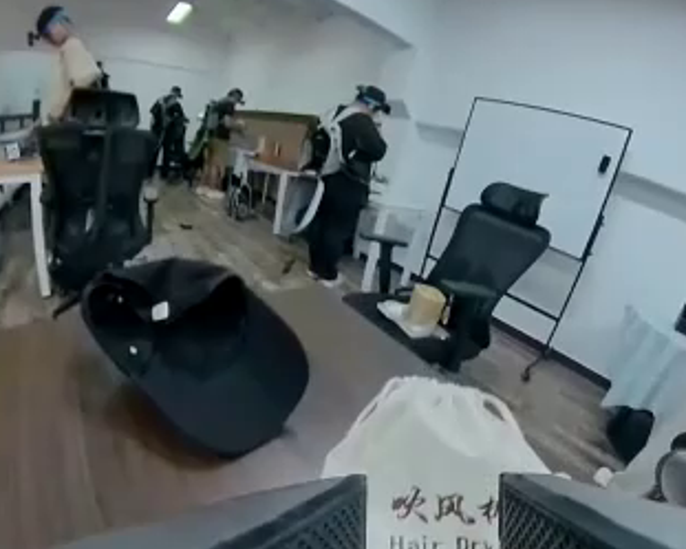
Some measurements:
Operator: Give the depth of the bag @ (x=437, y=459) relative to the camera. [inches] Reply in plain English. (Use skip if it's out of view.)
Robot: About 9.2 in.
